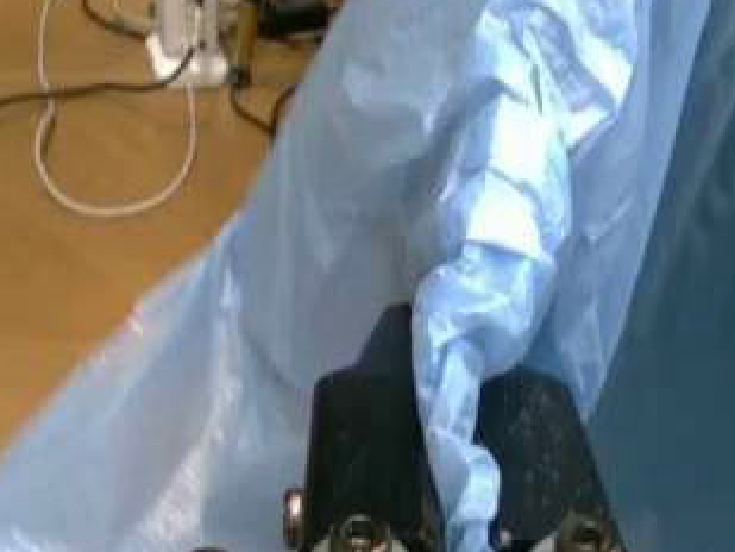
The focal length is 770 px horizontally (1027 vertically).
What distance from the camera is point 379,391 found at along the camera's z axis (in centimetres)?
11.4

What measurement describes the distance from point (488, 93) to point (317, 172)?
0.037 meters

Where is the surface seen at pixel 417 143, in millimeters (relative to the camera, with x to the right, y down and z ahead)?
(8, -15, 119)

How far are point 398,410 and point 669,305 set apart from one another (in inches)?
4.79

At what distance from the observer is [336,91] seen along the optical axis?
134 mm

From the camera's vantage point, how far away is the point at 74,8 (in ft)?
3.609

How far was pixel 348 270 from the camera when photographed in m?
0.135

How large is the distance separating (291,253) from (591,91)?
0.057 meters

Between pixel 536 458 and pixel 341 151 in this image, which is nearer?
pixel 536 458

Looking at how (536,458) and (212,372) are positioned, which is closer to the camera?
(536,458)

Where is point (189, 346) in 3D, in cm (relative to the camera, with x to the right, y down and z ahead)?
(-3.6, 1.1, 15.7)

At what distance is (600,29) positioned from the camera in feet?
0.386

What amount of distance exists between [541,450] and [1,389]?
67.3cm

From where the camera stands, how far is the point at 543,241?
109mm

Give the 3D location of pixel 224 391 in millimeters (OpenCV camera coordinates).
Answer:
(-29, 18, 155)

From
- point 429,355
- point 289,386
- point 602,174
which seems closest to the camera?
point 429,355

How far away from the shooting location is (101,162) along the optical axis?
898 mm

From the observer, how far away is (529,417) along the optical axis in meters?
0.110

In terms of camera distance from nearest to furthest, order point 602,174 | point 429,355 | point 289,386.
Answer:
point 429,355 → point 602,174 → point 289,386

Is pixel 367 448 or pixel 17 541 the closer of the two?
pixel 367 448

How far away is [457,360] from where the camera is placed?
102 millimetres

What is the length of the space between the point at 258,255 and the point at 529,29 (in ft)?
0.203

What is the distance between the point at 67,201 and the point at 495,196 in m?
0.819
